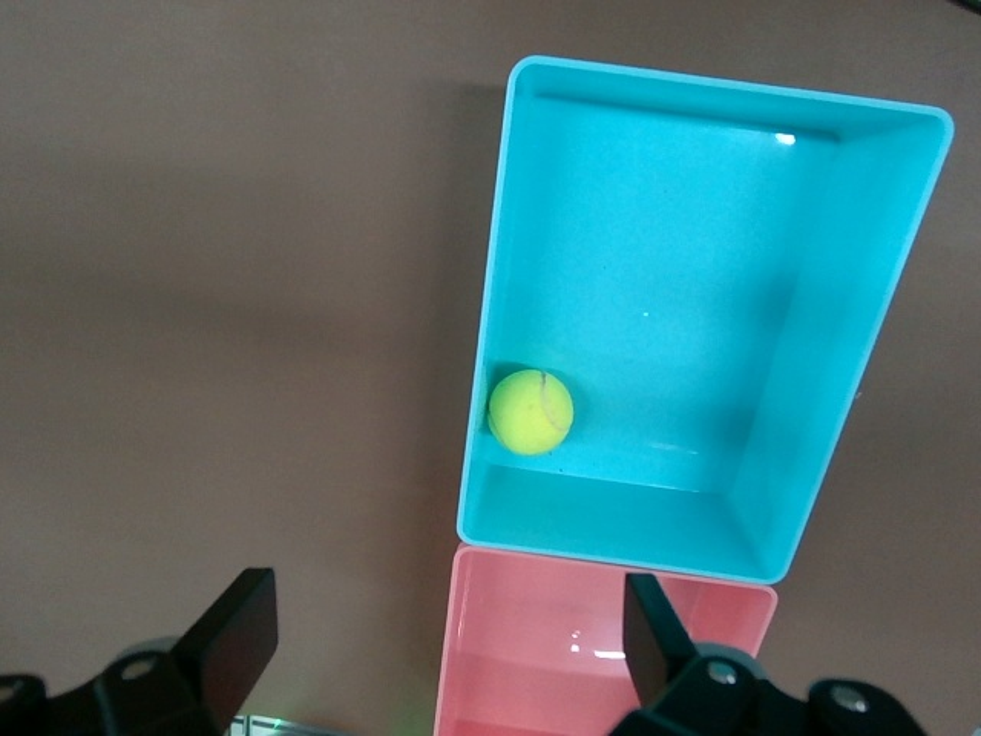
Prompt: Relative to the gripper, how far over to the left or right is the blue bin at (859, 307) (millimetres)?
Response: It's 240 millimetres to the right.

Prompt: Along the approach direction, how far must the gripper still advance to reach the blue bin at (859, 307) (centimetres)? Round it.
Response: Approx. 21 centimetres.

